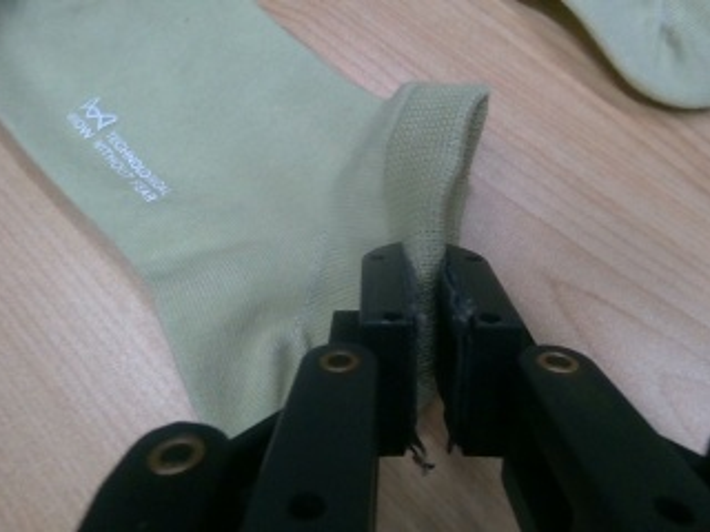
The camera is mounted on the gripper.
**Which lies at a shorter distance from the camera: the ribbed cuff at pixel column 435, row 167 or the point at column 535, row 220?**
the ribbed cuff at pixel column 435, row 167

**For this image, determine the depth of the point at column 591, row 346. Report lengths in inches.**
4.2 inches

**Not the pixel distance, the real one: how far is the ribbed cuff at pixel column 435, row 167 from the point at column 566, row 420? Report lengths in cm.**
5.6 centimeters

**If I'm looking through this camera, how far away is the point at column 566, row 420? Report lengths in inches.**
2.3 inches

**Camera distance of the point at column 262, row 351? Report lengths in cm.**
9.5 centimeters

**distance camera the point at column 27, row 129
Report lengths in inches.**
5.3 inches

